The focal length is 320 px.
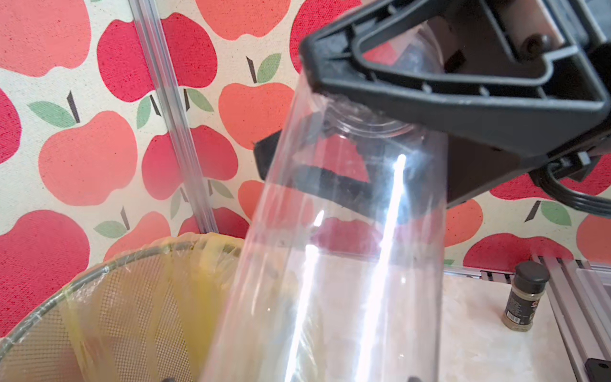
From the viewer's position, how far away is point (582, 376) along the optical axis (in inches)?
17.45

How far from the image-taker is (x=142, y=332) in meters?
0.326

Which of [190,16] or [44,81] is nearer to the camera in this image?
[44,81]

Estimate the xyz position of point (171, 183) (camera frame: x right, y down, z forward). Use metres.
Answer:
(-0.308, -0.015, 0.725)

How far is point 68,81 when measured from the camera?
19.83 inches

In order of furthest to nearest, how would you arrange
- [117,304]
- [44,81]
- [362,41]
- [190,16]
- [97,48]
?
1. [190,16]
2. [97,48]
3. [44,81]
4. [117,304]
5. [362,41]

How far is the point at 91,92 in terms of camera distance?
0.542 meters

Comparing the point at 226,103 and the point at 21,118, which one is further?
the point at 226,103

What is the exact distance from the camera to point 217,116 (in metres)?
0.693

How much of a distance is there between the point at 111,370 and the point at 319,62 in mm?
355

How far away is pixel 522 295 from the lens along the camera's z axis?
47.8cm

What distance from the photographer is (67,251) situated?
500 millimetres

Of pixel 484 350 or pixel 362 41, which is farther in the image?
pixel 484 350

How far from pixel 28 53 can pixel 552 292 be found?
0.904 m

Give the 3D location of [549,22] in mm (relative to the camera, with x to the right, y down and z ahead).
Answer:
(72, -46, 101)

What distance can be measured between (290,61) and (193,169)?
0.335 m

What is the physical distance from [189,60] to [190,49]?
2.1cm

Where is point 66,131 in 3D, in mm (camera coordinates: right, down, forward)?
(-381, -88, 501)

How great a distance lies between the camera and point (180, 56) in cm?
65.6

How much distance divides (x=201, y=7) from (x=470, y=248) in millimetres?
682

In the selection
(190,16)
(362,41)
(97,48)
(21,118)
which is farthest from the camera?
(190,16)

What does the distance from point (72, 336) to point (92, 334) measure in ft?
0.058

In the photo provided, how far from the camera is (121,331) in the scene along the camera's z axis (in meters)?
0.311
